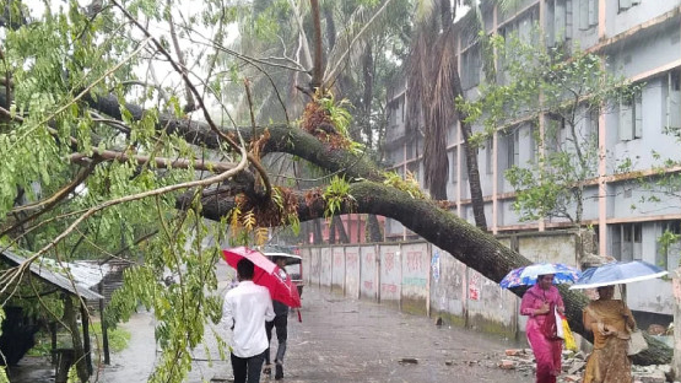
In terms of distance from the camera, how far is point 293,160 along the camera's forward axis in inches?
397

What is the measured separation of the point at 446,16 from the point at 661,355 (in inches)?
486

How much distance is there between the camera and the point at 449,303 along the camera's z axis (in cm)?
1872

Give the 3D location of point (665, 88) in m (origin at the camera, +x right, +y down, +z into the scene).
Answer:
(7.14, -2.25, 16.68)

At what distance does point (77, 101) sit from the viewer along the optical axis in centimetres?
536

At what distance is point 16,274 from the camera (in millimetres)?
4453

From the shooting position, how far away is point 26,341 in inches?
422

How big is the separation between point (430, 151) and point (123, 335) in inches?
383

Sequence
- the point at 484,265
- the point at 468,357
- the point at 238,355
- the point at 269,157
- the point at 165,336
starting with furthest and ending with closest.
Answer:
the point at 269,157 > the point at 468,357 > the point at 484,265 > the point at 238,355 > the point at 165,336

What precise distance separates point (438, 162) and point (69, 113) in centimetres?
1642

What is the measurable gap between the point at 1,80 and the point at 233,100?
26.8 meters

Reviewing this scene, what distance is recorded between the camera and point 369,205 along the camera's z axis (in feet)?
31.8

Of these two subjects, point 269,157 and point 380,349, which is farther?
point 269,157

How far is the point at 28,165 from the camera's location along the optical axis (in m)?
4.47

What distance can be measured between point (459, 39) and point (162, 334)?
79.8ft

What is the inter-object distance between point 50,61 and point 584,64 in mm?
12911

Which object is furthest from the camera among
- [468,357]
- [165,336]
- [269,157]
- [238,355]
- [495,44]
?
[269,157]

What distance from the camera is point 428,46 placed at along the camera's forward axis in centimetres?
2095

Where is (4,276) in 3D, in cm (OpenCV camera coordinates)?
(-208, 53, 467)

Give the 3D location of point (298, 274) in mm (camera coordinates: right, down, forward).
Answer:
(-1406, 2792, 25423)

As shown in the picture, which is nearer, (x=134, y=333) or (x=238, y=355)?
(x=238, y=355)

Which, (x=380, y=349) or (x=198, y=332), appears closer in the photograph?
(x=198, y=332)

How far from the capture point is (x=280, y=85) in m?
32.1
